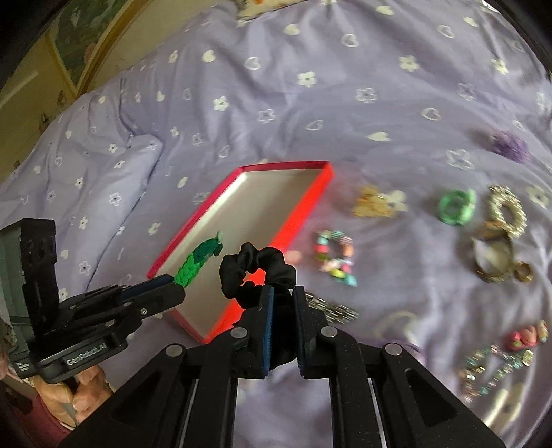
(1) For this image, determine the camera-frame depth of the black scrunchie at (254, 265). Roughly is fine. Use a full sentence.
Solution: The distance from the camera to the black scrunchie at (254, 265) is 6 inches.
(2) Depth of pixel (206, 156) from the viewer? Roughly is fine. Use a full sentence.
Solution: The image puts pixel (206, 156) at a depth of 21 inches.
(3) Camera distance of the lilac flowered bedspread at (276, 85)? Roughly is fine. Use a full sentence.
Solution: The distance between the lens and the lilac flowered bedspread at (276, 85) is 16 inches.
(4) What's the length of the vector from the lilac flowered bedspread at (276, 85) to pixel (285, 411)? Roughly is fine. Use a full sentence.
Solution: As the crow flies, the lilac flowered bedspread at (276, 85) to pixel (285, 411) is 23 inches.
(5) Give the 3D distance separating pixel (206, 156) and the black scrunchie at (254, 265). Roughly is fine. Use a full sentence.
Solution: The black scrunchie at (254, 265) lies at a distance from pixel (206, 156) of about 20 inches.
